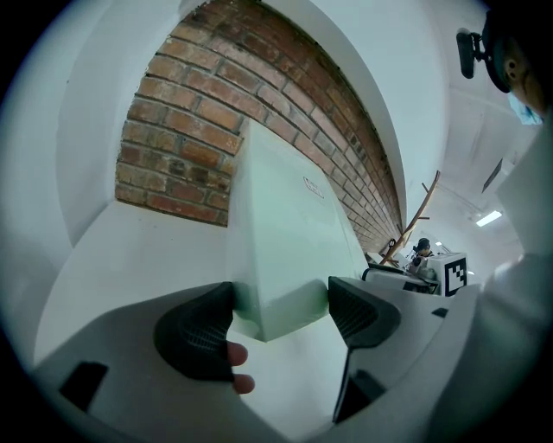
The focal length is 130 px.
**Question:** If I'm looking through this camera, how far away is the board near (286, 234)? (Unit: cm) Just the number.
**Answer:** 9.8

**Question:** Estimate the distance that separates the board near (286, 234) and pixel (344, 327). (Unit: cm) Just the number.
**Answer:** 7.7

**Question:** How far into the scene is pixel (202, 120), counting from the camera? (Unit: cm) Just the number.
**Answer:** 25.4

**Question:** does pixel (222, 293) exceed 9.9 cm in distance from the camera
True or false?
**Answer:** False

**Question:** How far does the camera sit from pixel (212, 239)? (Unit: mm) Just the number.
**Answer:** 361

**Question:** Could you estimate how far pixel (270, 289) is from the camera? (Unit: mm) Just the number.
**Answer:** 71

